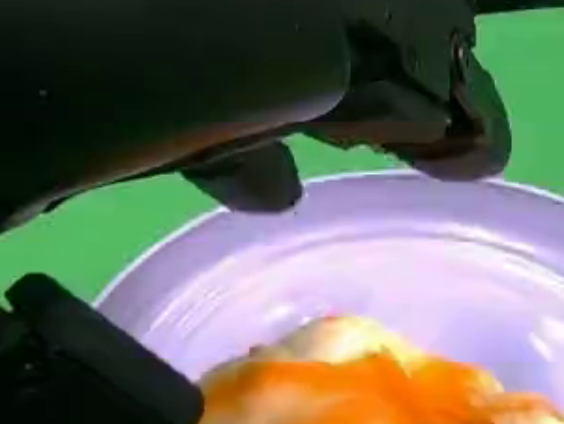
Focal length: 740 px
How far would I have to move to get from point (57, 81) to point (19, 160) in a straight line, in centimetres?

0.7 centimetres

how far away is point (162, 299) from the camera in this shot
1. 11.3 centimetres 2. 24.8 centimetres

2

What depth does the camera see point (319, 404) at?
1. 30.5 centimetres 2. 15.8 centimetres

2

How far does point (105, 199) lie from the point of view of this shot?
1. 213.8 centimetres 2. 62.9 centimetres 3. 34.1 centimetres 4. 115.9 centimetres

3

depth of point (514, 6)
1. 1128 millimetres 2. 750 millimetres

2

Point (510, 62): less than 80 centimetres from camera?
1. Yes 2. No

1

